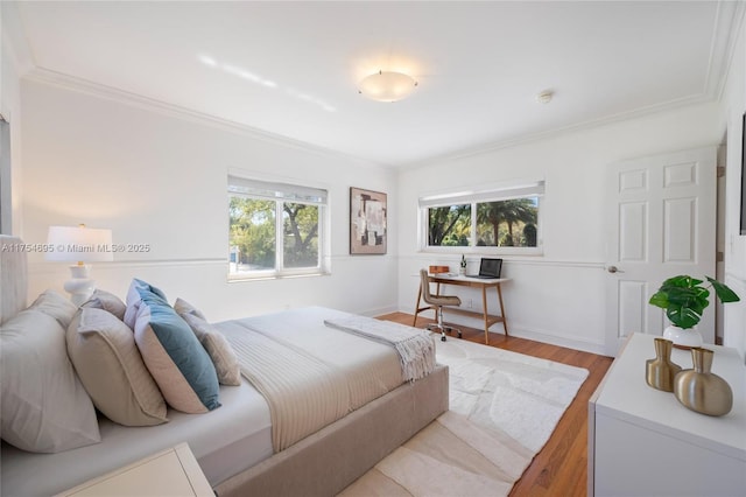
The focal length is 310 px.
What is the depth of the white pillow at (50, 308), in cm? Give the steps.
Edges: (36, 298), (73, 316)
Real size ≈ 19.8 cm
Apparent size = sqrt((73 - 36)^2 + (316 - 298)^2) = 41 px
Distance from the camera = focal length * real size / apparent size = 310 * 19.8 / 41 = 149.7 cm
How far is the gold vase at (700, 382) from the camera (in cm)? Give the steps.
Edges: (703, 347), (703, 415)
Real size ≈ 20.9 cm
Apparent size = 415 - 347 = 68 px
Distance from the camera = focal length * real size / apparent size = 310 * 20.9 / 68 = 95.3 cm
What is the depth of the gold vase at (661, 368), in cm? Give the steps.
Edges: (663, 338), (663, 391)
Real size ≈ 19.4 cm
Apparent size = 391 - 338 = 53 px
Distance from the camera = focal length * real size / apparent size = 310 * 19.4 / 53 = 113.5 cm
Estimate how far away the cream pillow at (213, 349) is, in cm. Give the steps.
Edges: (193, 315), (234, 386)
Real size ≈ 37.9 cm
Apparent size = sqrt((234 - 193)^2 + (386 - 315)^2) = 82 px
Distance from the camera = focal length * real size / apparent size = 310 * 37.9 / 82 = 143.3 cm
